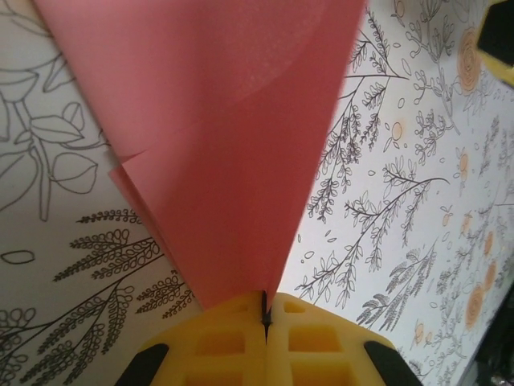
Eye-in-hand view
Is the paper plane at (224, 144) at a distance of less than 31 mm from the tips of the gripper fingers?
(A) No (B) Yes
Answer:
A
